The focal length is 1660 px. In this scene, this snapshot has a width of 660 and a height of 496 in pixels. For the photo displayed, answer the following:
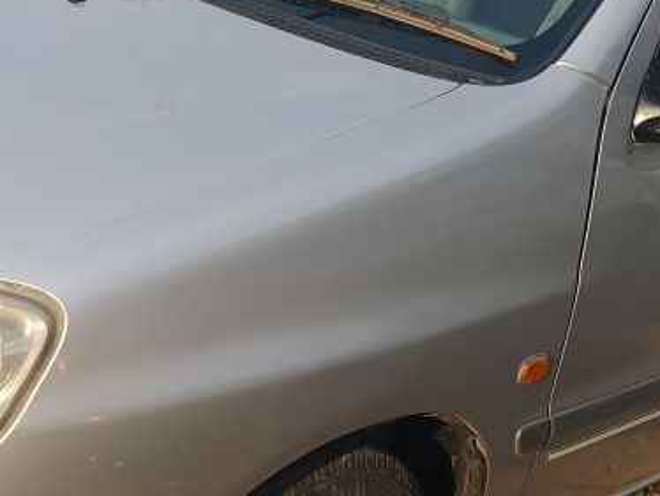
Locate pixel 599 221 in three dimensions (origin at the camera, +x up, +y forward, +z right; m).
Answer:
(0.04, 2.71, 0.43)

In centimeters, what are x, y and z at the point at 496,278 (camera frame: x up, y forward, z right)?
(-5, 254, 25)

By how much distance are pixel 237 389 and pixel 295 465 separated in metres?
0.26

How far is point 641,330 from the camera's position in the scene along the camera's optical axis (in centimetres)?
293

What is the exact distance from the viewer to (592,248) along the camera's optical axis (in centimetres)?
271

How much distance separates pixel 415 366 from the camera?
7.94ft

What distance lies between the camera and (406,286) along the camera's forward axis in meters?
2.39

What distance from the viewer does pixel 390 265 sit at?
2354 mm

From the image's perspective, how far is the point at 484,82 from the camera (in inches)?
103

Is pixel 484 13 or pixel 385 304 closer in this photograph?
pixel 385 304

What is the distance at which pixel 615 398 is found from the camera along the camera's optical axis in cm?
298

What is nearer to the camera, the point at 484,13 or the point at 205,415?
the point at 205,415

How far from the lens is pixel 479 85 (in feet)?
8.52

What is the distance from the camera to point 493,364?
8.52ft

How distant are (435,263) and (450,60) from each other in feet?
1.32

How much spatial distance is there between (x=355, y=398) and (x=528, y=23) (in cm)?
81

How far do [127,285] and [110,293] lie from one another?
0.03 metres

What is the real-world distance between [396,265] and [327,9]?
585 mm

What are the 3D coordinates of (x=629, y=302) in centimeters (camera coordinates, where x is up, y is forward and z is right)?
(-9, 286, 51)

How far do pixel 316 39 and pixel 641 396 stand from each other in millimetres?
932
